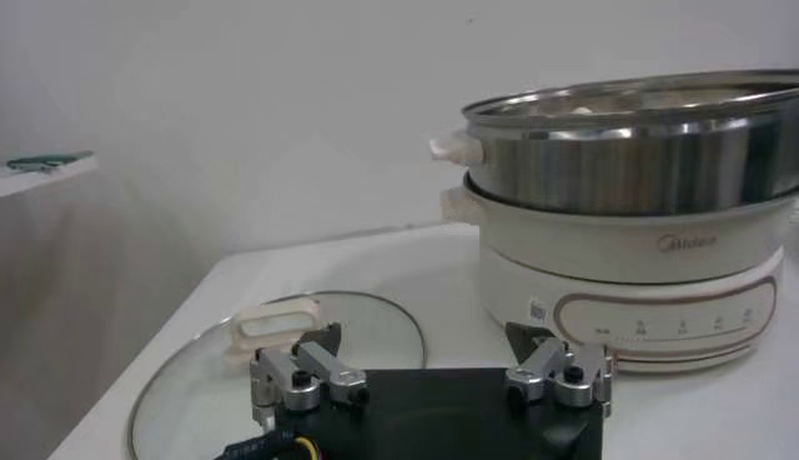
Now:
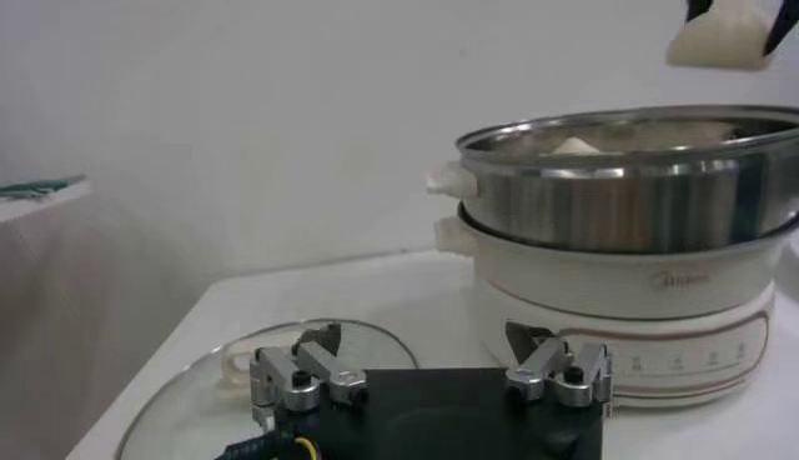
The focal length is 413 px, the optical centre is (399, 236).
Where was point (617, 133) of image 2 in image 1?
[626, 102]
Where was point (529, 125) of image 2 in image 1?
[537, 96]
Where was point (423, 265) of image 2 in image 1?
[429, 240]
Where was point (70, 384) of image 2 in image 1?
[84, 357]
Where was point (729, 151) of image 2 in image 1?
[741, 109]
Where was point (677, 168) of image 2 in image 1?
[686, 127]
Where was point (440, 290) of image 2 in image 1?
[445, 263]
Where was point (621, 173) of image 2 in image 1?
[628, 133]
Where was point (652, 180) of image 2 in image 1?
[660, 140]
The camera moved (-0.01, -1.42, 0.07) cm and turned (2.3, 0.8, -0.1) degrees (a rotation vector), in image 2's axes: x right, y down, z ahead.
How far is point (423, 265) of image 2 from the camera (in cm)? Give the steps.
Match in image 1: (429, 240)
Lens distortion: small
With the camera's turn undone = (429, 240) rotated by (-2.3, -0.8, 0.1) degrees = (423, 257)
Parallax in y = 257 - 265 = -8 px, too small to triangulate
Estimated depth: about 69.0 cm
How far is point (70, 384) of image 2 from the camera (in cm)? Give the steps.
Match in image 1: (84, 357)
Lens distortion: small
With the camera's turn undone = (84, 357) rotated by (-2.3, -0.8, 0.1) degrees = (70, 376)
Parallax in y = 376 - 384 = -8 px, too small to triangulate
Estimated depth: about 78.8 cm
